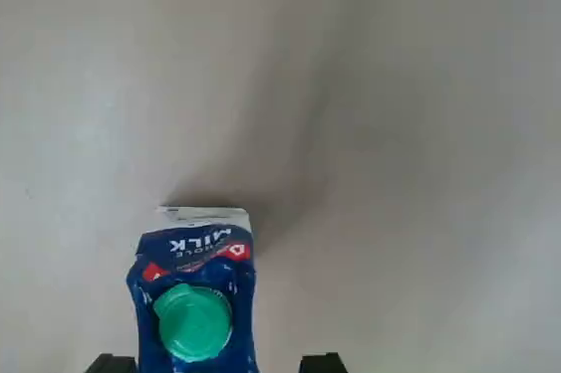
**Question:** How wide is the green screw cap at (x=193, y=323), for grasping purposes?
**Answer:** 32 mm

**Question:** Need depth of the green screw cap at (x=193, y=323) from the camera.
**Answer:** 168 mm

